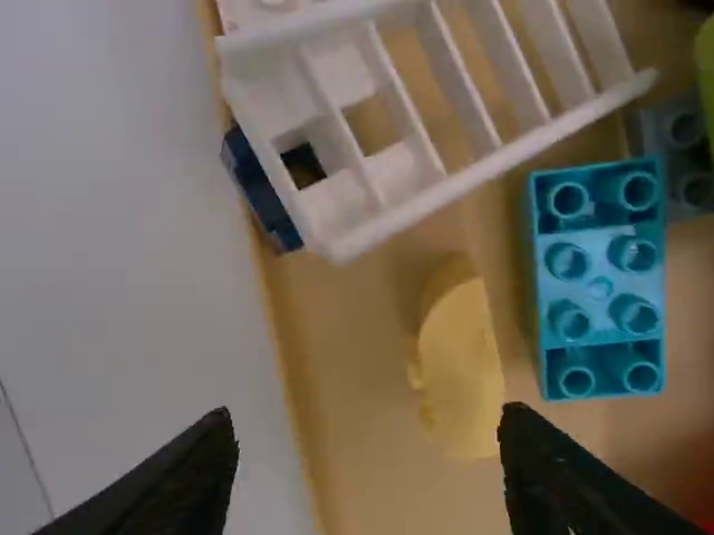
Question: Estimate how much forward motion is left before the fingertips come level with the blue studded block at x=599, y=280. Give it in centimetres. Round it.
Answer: 4

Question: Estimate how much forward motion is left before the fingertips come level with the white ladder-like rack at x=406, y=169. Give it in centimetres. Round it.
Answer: 2

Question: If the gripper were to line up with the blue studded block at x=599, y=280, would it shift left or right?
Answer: right

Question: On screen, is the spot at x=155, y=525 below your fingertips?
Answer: yes

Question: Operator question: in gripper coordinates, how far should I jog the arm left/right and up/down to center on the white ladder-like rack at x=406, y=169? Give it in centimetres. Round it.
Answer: right: 1, up: 5

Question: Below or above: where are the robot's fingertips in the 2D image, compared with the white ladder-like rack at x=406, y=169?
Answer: below

